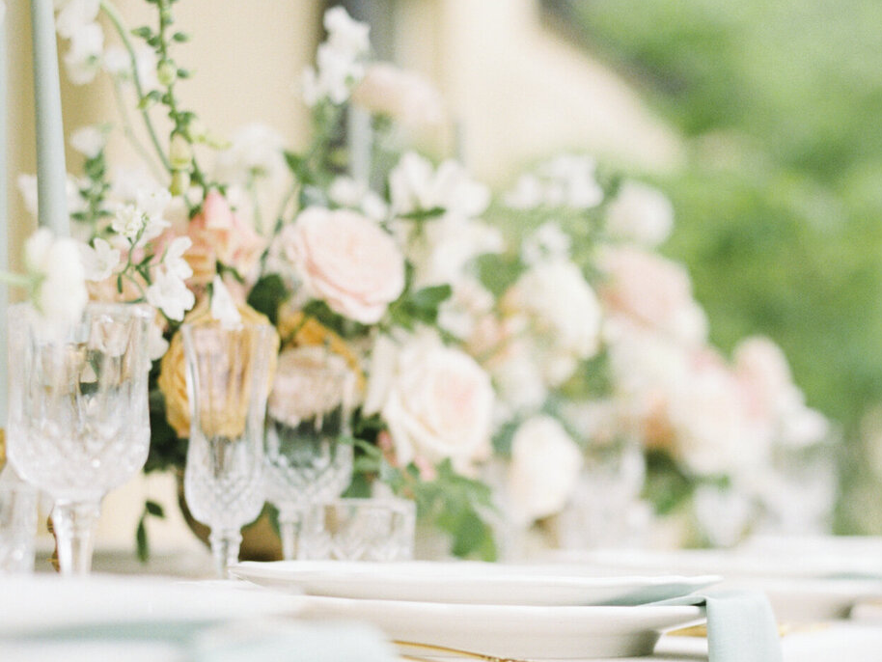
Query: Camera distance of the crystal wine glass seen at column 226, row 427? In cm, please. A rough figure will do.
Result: 150 centimetres
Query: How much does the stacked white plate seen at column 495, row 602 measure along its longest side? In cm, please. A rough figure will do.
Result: 26 centimetres
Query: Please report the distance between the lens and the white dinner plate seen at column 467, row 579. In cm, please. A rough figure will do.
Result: 128 centimetres
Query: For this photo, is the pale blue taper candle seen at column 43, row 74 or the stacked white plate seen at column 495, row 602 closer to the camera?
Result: the stacked white plate
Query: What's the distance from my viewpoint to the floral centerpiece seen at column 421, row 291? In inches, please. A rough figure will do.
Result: 69 inches
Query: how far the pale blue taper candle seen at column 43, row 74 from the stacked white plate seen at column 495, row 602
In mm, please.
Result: 499 millimetres
